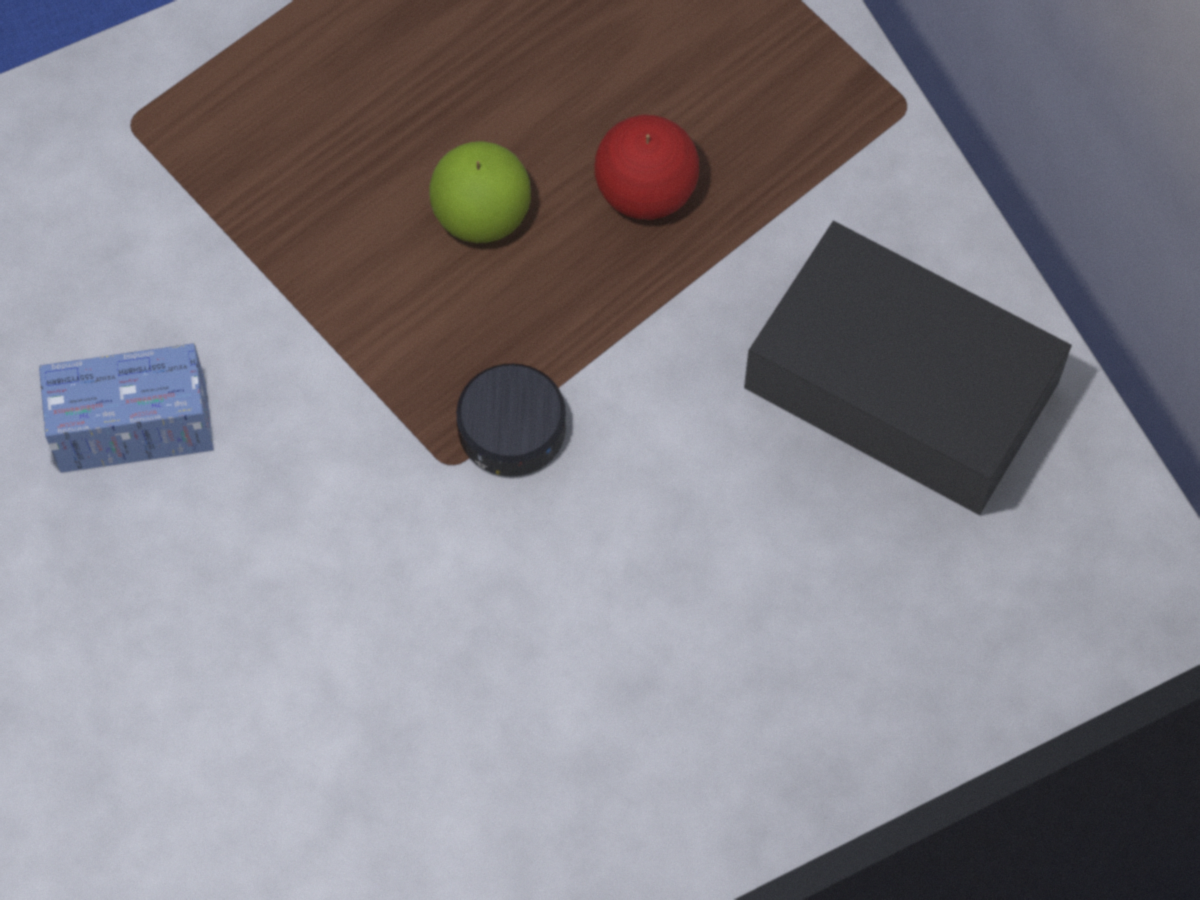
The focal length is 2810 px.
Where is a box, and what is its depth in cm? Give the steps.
Pixel: (126, 408)
Opposite edges: (44, 419), (207, 396)
Apparent size = sqrt((207 - 44)**2 + (419 - 396)**2) = 165 px
Actual size ~ 12.4 cm
Depth = focal length * actual size / apparent size = 2810 * 12.4 / 165 = 211.2 cm
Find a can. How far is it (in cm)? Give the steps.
Pixel: (511, 419)
Opposite edges: (511, 363), (511, 476)
Apparent size = 476 - 363 = 113 px
Actual size ~ 8.9 cm
Depth = focal length * actual size / apparent size = 2810 * 8.9 / 113 = 221.3 cm
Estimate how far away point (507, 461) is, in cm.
215.7
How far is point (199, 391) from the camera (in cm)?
214.0
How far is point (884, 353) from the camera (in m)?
2.155
